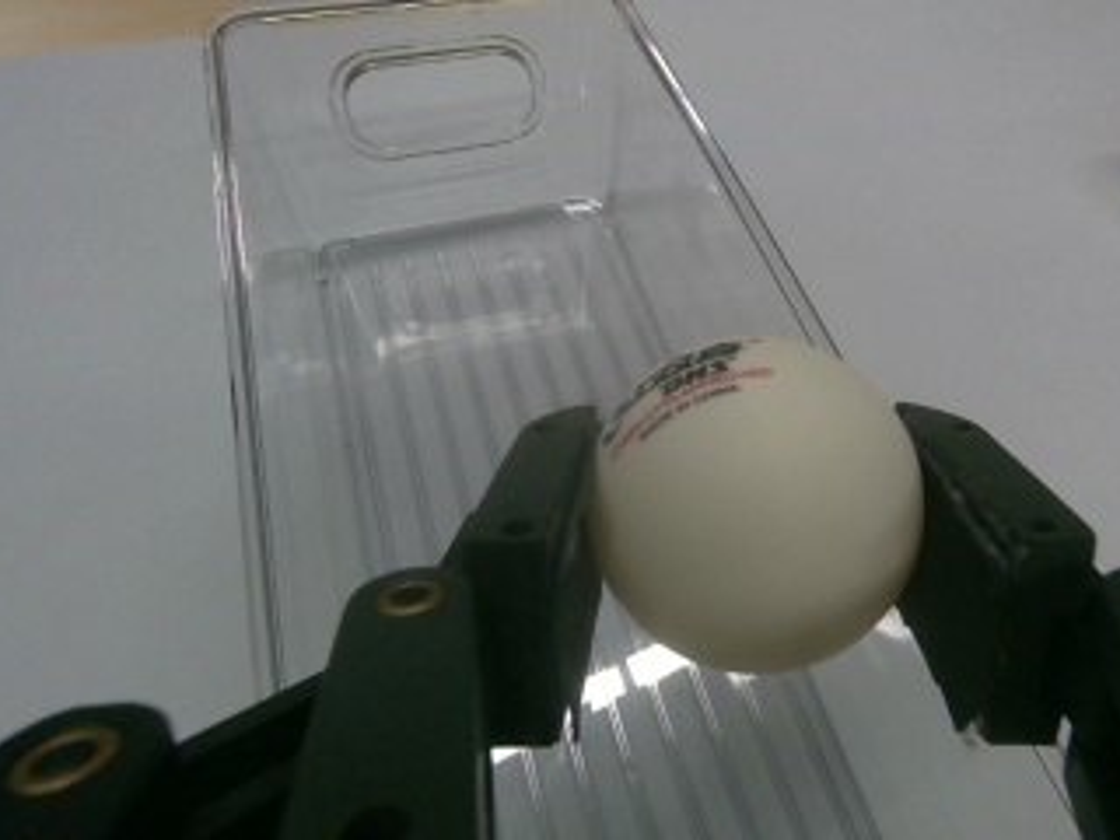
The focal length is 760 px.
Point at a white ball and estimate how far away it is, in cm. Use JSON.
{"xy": [757, 509], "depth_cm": 7.0}
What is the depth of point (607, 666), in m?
0.18
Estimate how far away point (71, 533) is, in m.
0.18
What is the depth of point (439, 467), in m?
0.20
